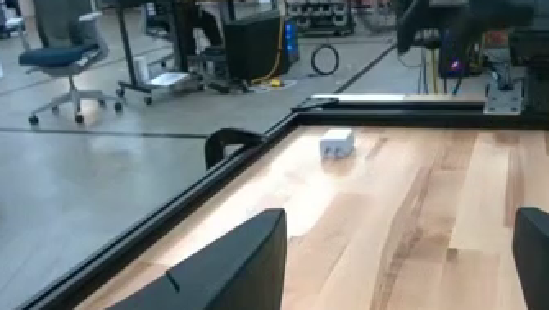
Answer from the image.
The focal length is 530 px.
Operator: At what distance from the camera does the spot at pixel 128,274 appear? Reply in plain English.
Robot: It's about 0.49 m away.
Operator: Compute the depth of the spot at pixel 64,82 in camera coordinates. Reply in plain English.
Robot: Roughly 5.55 m.
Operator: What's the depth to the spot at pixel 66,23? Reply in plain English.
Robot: It's 3.74 m away.
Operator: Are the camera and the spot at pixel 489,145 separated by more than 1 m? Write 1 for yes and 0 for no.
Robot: 0
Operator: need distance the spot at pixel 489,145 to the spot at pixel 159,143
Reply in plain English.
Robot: 3.16 m or so.
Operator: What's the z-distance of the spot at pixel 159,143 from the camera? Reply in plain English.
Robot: It's roughly 3.64 m from the lens.
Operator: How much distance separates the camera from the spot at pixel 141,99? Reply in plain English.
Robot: Around 4.79 m.
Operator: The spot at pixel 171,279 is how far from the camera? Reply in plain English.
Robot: About 0.08 m from the camera.
